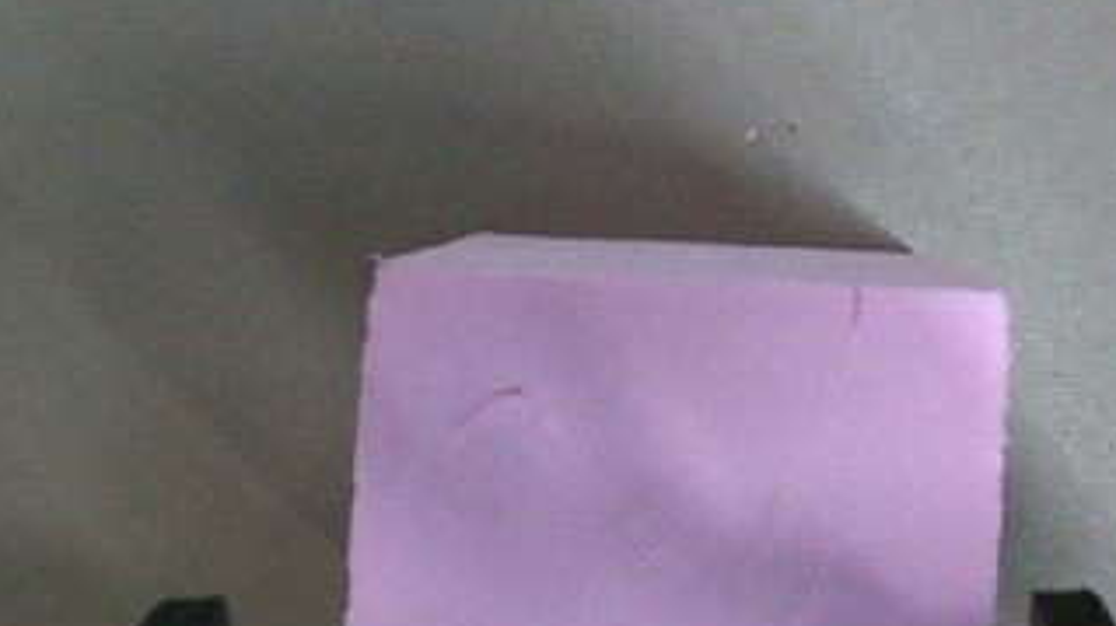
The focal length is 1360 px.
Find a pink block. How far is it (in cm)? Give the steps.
Location: (683, 487)
Edge pixels: (352, 553), (995, 583)
Size in pixels = sqrt((995 - 352)^2 + (583 - 553)^2) = 644 px
Actual size ≈ 6.3 cm
Depth = focal length * actual size / size in pixels = 1360 * 6.3 / 644 = 13.3 cm
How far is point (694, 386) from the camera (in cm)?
13.2
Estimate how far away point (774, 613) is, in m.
0.13
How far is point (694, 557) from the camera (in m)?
0.13
